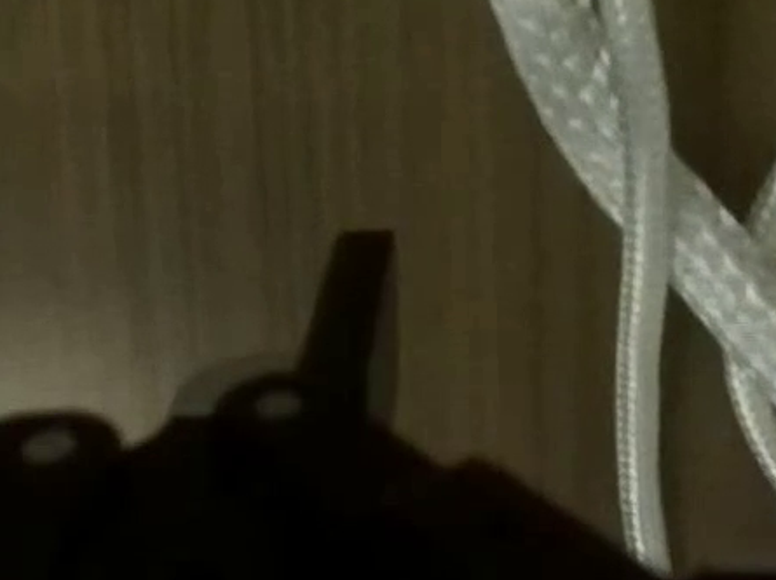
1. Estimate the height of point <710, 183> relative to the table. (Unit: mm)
0 millimetres
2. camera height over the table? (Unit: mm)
189 millimetres
